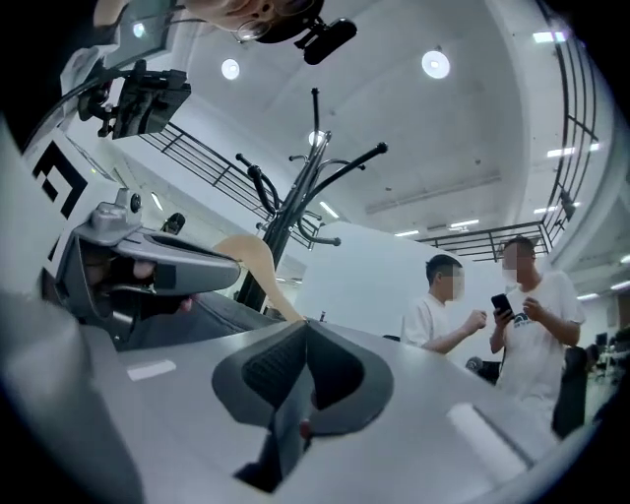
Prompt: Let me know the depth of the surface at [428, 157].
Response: 344.8 cm

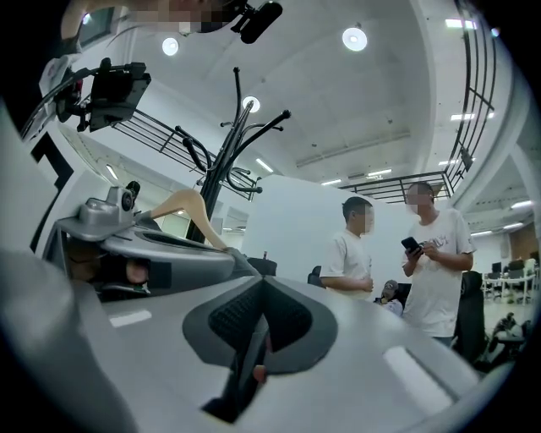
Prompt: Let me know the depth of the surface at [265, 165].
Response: 590.9 cm

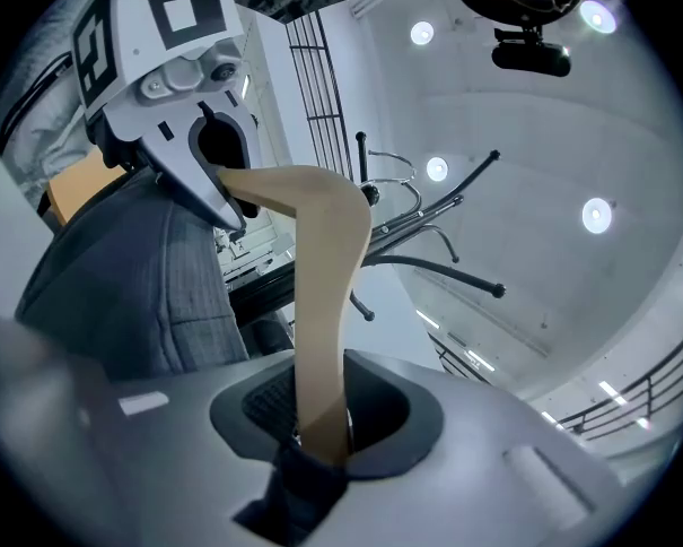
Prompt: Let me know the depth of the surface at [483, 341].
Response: 456.0 cm

